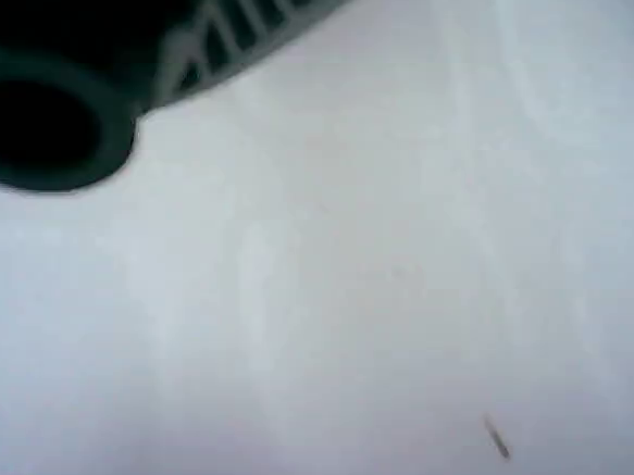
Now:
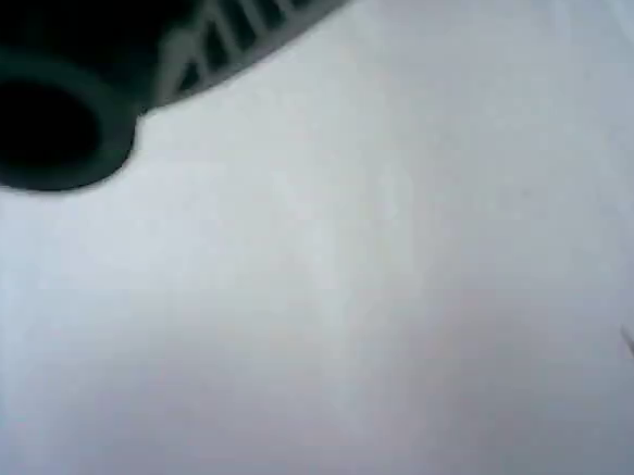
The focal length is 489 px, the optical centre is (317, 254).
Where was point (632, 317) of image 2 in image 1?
[500, 406]
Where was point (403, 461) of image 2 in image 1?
out of view
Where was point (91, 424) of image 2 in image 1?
out of view
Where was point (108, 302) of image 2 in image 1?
out of view
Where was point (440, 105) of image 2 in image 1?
[323, 180]
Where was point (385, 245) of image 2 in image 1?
[241, 320]
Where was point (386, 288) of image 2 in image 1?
[234, 365]
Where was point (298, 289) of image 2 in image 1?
[137, 364]
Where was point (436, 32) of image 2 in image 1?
[329, 106]
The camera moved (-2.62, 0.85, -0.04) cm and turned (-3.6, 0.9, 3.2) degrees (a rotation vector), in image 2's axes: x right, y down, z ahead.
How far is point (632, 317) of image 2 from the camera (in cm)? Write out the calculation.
Same point in image 1: (500, 406)
Lens distortion: small
Without the rotation = (500, 406) rotated by (3.6, -0.9, -3.2) degrees = (496, 362)
Parallax in x = 496 - 632 = -136 px
Pixels from centre = 496 - 317 = 179 px
Depth = (focal length * move right - pixels from centre * move ahead) / parallax = (489 * (-2.62) - 179 * (-0.04)) / (-136) = (-1281.18 - (-7.16)) / (-136) = -1274.02 / (-136) = 9.4 cm
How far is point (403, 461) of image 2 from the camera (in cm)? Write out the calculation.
Same point in image 1: out of view, so can't triangulate
Depth: about 7.6 cm
